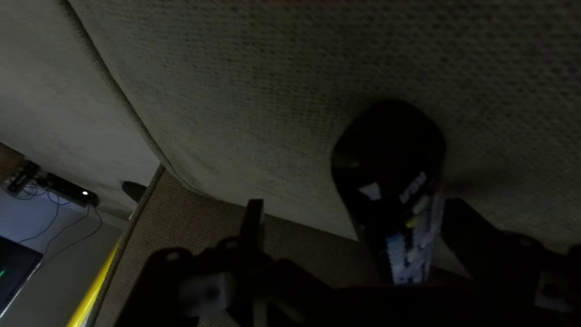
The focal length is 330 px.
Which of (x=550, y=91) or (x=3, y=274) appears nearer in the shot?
(x=550, y=91)

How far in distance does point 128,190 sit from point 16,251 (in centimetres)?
84.7

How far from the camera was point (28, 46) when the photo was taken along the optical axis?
1.06 m

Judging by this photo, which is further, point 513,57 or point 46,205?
point 46,205

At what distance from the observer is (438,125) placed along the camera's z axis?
0.429 ft

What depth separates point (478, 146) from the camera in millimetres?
133

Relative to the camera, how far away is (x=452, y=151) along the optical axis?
141 mm

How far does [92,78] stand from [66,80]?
0.532 ft

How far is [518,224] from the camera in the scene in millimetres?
173

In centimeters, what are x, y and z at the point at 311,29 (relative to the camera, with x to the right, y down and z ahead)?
(0.6, -4.6, 11.4)

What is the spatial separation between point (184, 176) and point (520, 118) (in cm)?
28.6

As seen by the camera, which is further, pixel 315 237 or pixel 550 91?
pixel 315 237

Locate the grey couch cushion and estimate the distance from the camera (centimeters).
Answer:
(236, 104), 16.8 centimeters

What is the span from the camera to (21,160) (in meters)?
2.31

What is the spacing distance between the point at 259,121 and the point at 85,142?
5.909ft

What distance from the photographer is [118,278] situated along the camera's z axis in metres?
0.36

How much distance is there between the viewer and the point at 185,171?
12.01 inches

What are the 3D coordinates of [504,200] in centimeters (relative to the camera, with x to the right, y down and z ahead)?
(10.0, 1.7, 15.9)
